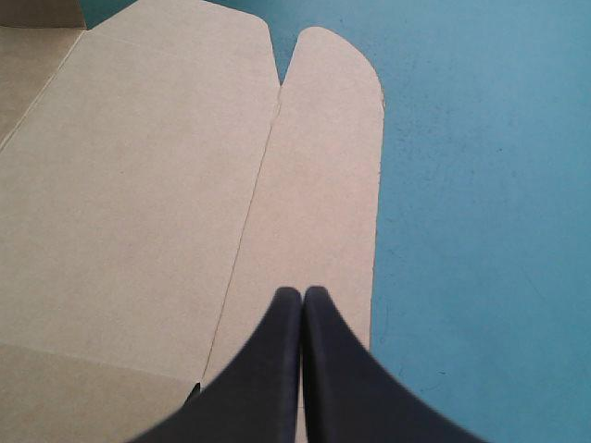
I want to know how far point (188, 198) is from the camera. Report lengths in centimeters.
approximately 33.1 centimeters
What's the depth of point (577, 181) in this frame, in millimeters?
approximately 411 millimeters
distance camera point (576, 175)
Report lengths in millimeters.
approximately 415 millimeters
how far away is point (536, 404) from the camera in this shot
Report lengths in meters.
approximately 0.302 meters
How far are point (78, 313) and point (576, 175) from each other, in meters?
approximately 0.417 meters
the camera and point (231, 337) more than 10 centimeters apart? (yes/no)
yes
